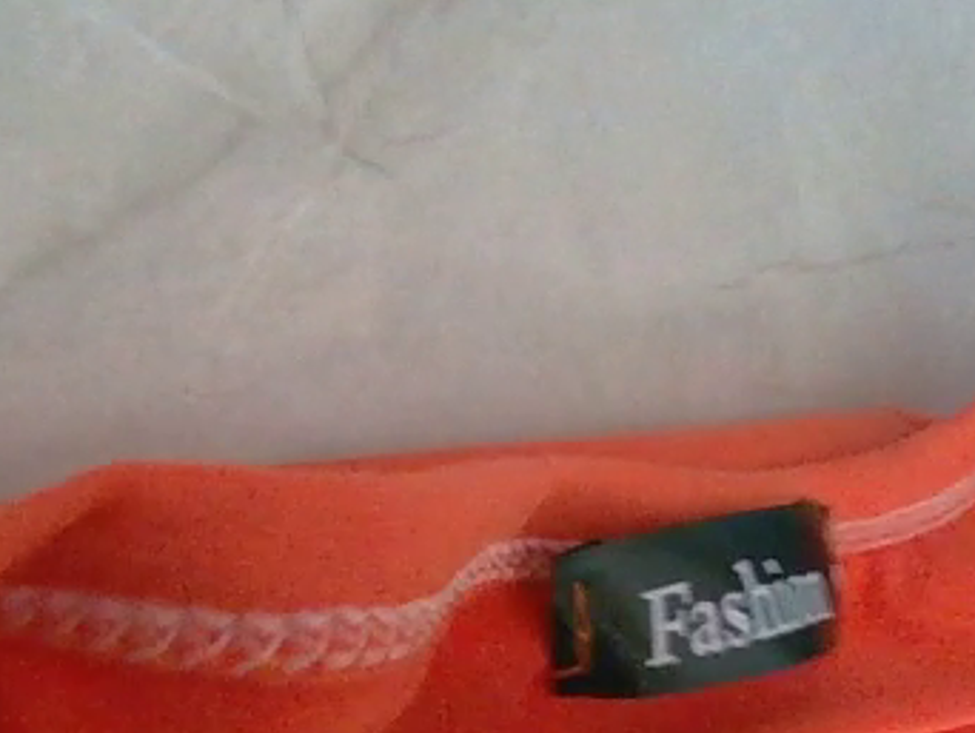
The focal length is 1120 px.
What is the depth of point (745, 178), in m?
0.16
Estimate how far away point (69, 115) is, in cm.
10.1
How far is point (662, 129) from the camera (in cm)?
14.7
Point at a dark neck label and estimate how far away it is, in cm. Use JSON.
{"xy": [716, 600], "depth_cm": 11.4}
